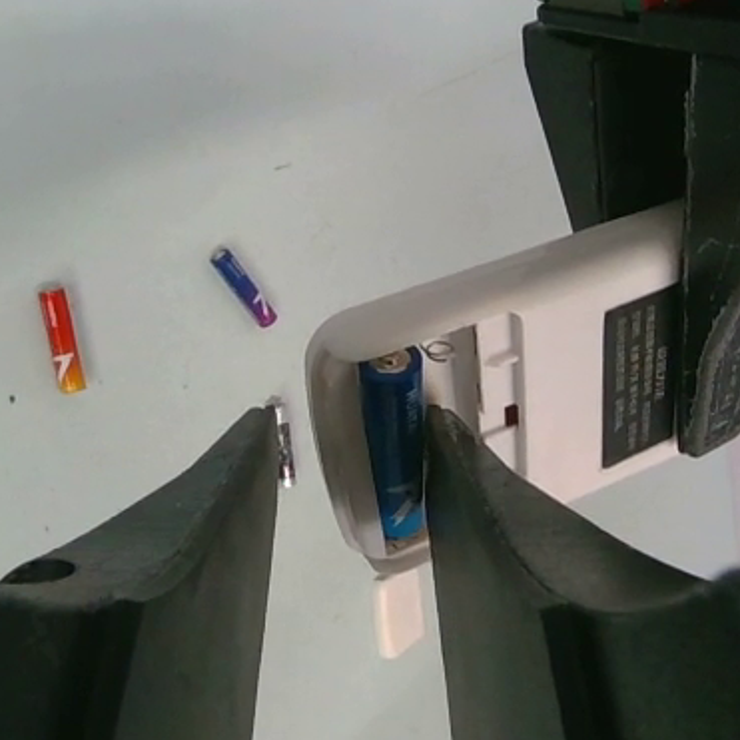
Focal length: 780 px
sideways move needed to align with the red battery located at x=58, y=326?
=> It's 12 cm left.
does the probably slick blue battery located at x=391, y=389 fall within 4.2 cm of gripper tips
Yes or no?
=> Yes
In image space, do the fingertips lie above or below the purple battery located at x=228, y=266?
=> In the shot, the fingertips are below the purple battery located at x=228, y=266.
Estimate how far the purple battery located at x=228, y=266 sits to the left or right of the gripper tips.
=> Roughly 6 cm left.
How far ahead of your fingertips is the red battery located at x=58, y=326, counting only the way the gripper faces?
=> 12 cm forward.
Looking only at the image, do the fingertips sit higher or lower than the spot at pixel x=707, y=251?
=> The fingertips are lower in the image.
